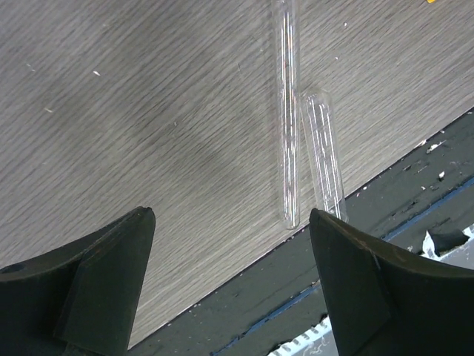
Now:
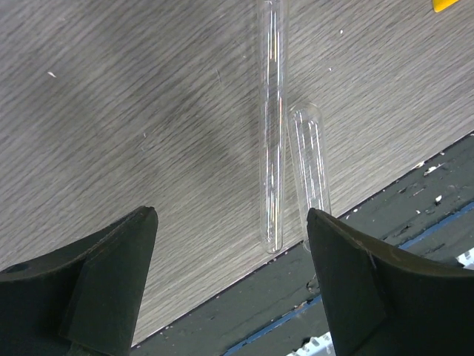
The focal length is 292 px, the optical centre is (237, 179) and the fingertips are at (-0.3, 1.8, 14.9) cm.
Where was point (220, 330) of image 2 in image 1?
[244, 307]
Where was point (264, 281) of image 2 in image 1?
[283, 258]
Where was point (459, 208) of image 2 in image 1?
[462, 183]
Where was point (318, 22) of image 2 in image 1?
[325, 17]
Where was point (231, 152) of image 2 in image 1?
[252, 136]
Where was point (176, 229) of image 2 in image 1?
[203, 210]
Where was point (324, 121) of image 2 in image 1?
[333, 105]
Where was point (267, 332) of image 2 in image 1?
[288, 308]
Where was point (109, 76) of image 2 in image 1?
[145, 73]
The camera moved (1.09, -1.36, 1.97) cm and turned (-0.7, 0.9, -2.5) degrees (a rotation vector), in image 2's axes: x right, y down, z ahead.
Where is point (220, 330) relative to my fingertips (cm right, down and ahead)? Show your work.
Same point in image 1: (244, 307)
Lens distortion: small
With the camera's turn undone = (244, 307) rotated by (0.7, -0.9, 2.5) degrees = (234, 303)
Disparity in y = 303 − 330 = -27 px
Pixels from centre = 303 − 179 = 124 px
Depth = (focal length × move down − pixels from centre × move ahead) / disparity = (292 × (-1.36) − 124 × 1.97) / (-27) = (-397.12 − 244.28) / (-27) = -641.4 / (-27) = 23.8 cm
Right of the camera = (x − centre x) × depth / focal length = (220 − 237) × 23.8 / 292 = -1.4 cm
Down from the camera = (y − centre y) × depth / focal length = (330 − 179) × 23.8 / 292 = 12.3 cm
Offset = (right, down, depth) − fingertips = (-1.4, 12.3, 23.8) − (-0.3, 1.8, 14.9) = (-1.1, 10.5, 8.9) cm
Between the fingers? no
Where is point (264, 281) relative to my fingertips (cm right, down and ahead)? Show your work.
Same point in image 1: (283, 258)
Lens distortion: small
With the camera's turn undone = (283, 258) rotated by (0.7, -0.9, 2.5) degrees = (275, 256)
Disparity in y = 256 − 281 = -25 px
Pixels from centre = 256 − 179 = 77 px
Depth = (focal length × move down − pixels from centre × move ahead) / disparity = (292 × (-1.36) − 77 × 1.97) / (-25) = (-397.12 − 151.69) / (-25) = -548.81 / (-25) = 22.0 cm
Right of the camera = (x − centre x) × depth / focal length = (264 − 237) × 22.0 / 292 = 2.0 cm
Down from the camera = (y − centre y) × depth / focal length = (281 − 179) × 22.0 / 292 = 7.7 cm
Offset = (right, down, depth) − fingertips = (2.0, 7.7, 22.0) − (-0.3, 1.8, 14.9) = (2.3, 5.9, 7.1) cm
Between the fingers? no
